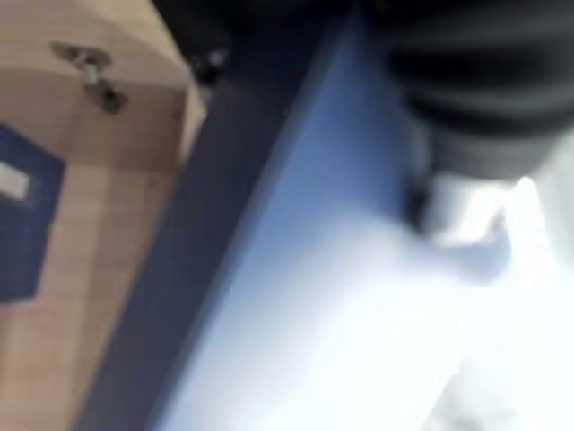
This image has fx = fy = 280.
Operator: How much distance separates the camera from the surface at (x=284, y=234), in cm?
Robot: That's 7.1 centimeters.
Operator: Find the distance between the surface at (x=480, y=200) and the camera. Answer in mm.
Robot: Around 74 millimeters.
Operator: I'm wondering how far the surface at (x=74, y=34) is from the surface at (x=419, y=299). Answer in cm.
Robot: It's about 26.6 centimeters.
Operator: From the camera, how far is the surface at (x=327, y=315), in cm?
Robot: Depth: 8.4 centimeters.
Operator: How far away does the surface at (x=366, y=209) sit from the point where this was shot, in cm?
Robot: I'd estimate 8.1 centimeters.
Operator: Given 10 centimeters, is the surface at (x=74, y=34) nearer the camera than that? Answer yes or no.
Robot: No
